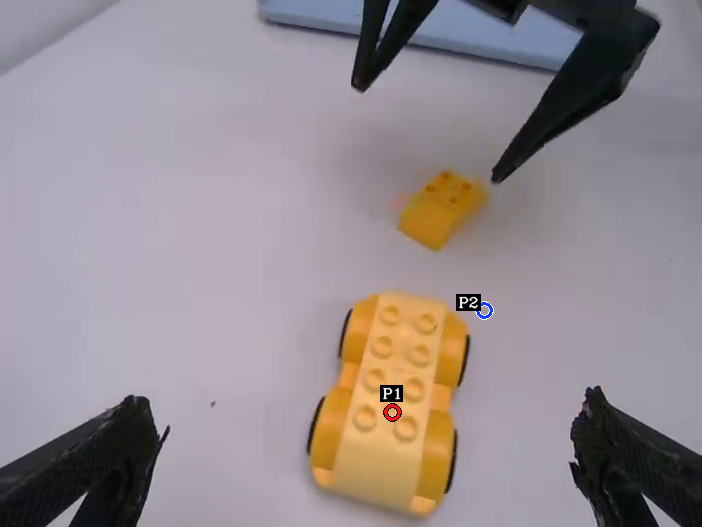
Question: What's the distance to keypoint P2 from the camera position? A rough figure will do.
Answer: Maybe 0.24 m.

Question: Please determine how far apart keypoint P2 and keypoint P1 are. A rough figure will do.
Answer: Best guess: 0.10 m.

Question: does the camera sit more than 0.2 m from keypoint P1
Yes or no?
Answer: no

